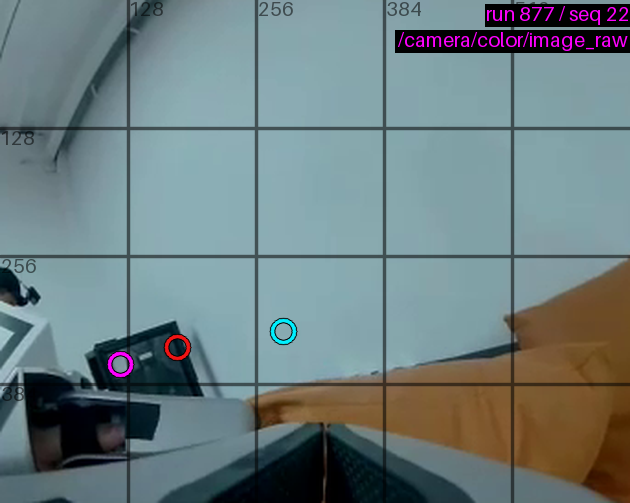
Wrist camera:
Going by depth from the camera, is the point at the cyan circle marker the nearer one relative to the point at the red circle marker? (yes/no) yes
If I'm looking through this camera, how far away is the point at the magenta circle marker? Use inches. I'd say 39.9 inches.
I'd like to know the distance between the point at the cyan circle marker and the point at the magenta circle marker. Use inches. Just about 30.2 inches.
